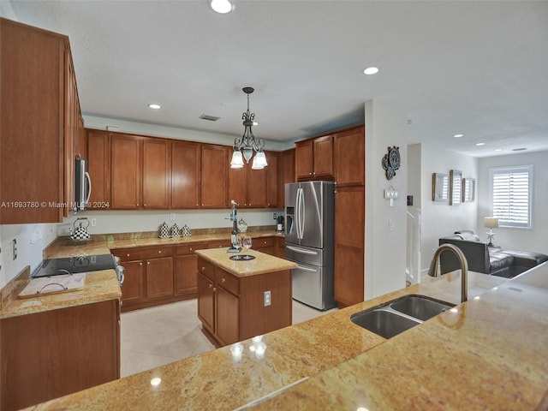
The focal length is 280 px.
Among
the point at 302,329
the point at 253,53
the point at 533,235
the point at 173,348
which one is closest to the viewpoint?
the point at 302,329

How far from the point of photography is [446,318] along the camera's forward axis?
1.06 metres

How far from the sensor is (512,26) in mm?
1876

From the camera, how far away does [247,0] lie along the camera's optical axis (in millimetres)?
1632

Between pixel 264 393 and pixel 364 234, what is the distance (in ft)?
9.38

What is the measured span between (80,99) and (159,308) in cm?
283

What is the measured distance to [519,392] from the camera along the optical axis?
65 cm

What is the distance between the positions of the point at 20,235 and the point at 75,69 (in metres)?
1.51

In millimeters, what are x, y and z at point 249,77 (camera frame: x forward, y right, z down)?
(2645, -232, -1216)

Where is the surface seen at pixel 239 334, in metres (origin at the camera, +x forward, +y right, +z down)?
(2.38, -0.30, 1.10)

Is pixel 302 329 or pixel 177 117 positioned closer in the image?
pixel 302 329

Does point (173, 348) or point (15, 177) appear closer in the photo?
point (15, 177)

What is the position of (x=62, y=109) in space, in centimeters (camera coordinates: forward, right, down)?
(148, -112, -51)

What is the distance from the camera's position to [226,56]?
225 centimetres

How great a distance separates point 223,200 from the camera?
4812 mm

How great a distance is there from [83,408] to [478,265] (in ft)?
17.5

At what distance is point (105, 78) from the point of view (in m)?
2.68

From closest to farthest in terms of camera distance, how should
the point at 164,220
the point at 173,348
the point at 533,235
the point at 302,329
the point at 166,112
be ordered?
the point at 302,329, the point at 173,348, the point at 166,112, the point at 164,220, the point at 533,235

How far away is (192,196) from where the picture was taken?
14.8 ft

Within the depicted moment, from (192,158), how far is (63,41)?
9.92 ft

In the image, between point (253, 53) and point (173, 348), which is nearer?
point (253, 53)

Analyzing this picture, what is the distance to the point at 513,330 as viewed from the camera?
0.96m

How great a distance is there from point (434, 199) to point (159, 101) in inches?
215
